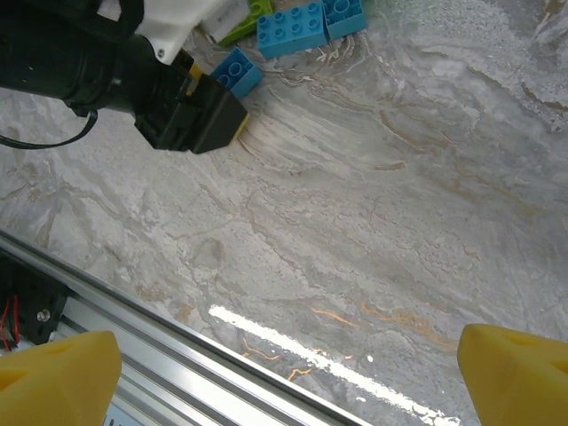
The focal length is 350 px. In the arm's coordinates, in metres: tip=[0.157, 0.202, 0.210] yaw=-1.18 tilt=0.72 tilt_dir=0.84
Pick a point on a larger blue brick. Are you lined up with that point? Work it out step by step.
Larger blue brick: pixel (287, 31)
Going straight down, the gripper lands at: (378, 301)
Error right in the image ≈ -0.060 m
Error up in the image ≈ 0.239 m
Image right, in the arm's axes = (cos(yaw), sin(yaw)) = (cos(-1.18), sin(-1.18)) = (0.381, -0.925)
Image up, in the arm's axes = (-sin(yaw), cos(yaw)) = (0.925, 0.381)
Move = error right × image right + error up × image up = -0.060 × (0.381, -0.925) + 0.239 × (0.925, 0.381) = (0.198, 0.147) m
Goal = tip + move = (0.157, 0.202) + (0.198, 0.147) = (0.355, 0.349) m
Length of the move = √(0.198² + 0.147²) = 0.247 m
Lined up (within 0.02 m)? 0.247 ≥ 0.02, so no
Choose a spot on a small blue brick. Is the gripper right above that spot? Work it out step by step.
Small blue brick: pixel (237, 73)
Going straight down, the gripper lands at: (378, 301)
Error right in the image ≈ -0.109 m
Error up in the image ≈ 0.207 m
Image right, in the arm's axes = (cos(yaw), sin(yaw)) = (cos(-1.18), sin(-1.18)) = (0.381, -0.925)
Image up, in the arm's axes = (-sin(yaw), cos(yaw)) = (0.925, 0.381)
Move = error right × image right + error up × image up = -0.109 × (0.381, -0.925) + 0.207 × (0.925, 0.381) = (0.150, 0.180) m
Goal = tip + move = (0.157, 0.202) + (0.150, 0.180) = (0.307, 0.382) m
Length of the move = √(0.150² + 0.180²) = 0.234 m
Lined up (within 0.02 m)? 0.234 ≥ 0.02, so no
